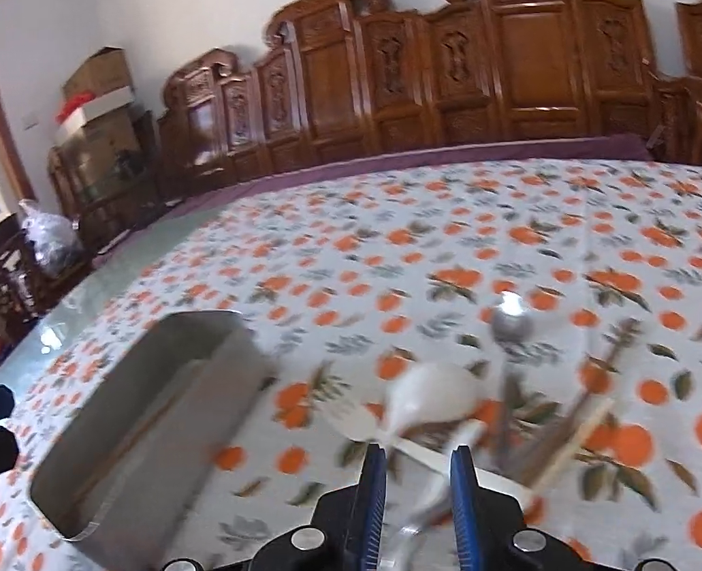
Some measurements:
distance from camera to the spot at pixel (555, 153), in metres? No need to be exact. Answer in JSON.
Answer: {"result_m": 0.96}
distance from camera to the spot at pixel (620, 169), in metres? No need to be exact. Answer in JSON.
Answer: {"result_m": 0.50}
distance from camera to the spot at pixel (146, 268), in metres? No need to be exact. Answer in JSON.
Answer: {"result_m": 0.74}
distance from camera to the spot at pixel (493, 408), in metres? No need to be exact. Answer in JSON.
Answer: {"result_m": 0.23}
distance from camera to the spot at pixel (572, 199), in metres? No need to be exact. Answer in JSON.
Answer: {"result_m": 0.44}
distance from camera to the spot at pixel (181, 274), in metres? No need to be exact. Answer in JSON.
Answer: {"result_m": 0.62}
